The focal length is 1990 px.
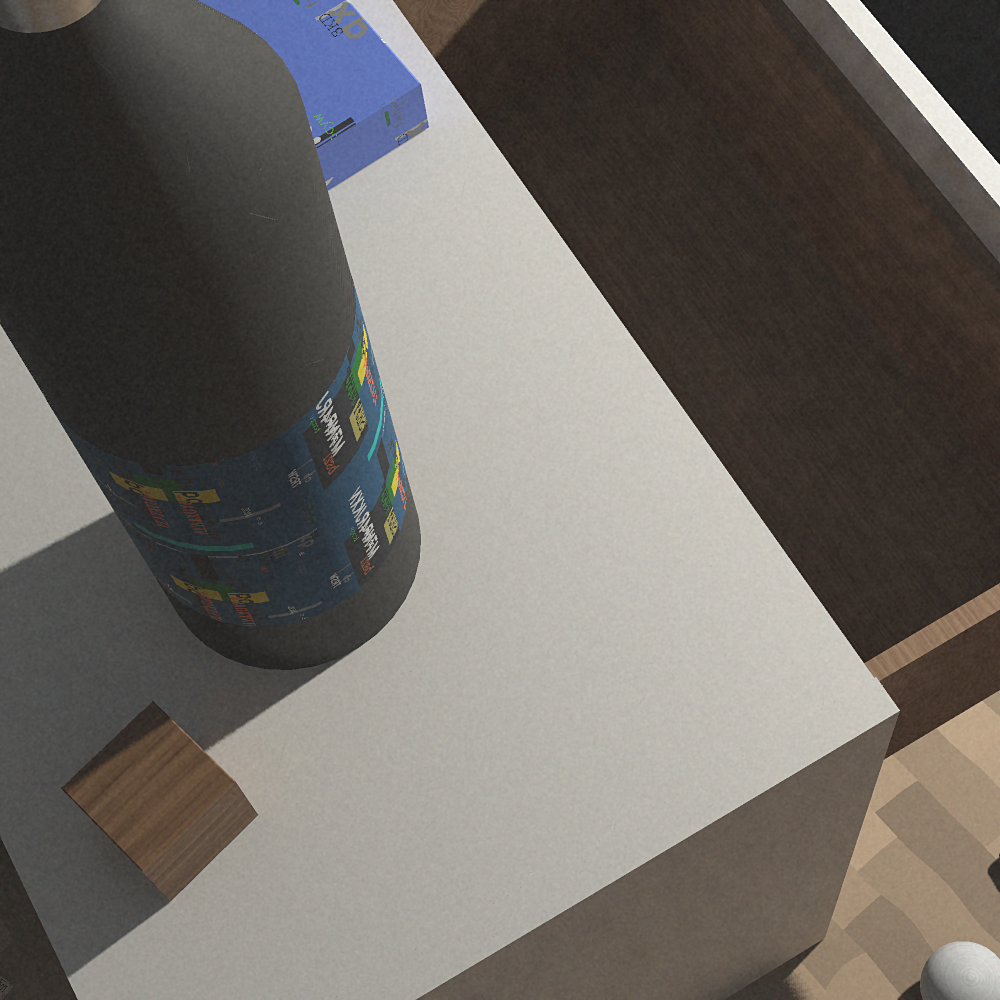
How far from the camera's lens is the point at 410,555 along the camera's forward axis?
0.65m

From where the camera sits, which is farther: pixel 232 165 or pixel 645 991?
pixel 645 991

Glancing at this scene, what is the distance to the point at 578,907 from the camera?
61.8 cm

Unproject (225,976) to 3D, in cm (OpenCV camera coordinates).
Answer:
(-8.5, 14.7, 61.2)

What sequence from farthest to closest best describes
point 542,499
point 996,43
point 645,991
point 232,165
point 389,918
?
point 996,43 > point 645,991 > point 542,499 > point 389,918 > point 232,165

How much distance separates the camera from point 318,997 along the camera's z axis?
60.7cm

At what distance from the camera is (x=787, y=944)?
889 mm

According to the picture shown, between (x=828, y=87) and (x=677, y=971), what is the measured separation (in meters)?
0.36

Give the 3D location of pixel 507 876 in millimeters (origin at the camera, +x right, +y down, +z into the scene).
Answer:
(2, 117, 619)

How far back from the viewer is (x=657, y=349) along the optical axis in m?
0.87

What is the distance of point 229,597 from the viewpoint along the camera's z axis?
595 mm

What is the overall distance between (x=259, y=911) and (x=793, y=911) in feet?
0.95

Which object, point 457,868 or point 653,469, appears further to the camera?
point 653,469

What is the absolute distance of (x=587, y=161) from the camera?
0.91 m

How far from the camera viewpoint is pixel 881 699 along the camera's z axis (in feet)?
2.08

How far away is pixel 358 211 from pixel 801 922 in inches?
14.45

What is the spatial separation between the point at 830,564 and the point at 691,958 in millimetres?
170
